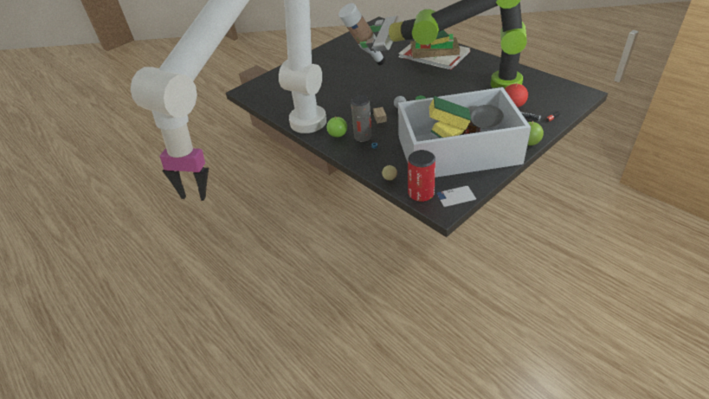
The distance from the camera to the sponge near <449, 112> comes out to 129 centimeters.
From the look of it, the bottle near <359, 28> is 153 centimeters from the camera.
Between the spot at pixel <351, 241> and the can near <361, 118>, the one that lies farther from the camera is the spot at pixel <351, 241>.
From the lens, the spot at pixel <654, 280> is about 189 centimeters away.
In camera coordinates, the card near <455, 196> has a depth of 125 centimeters.
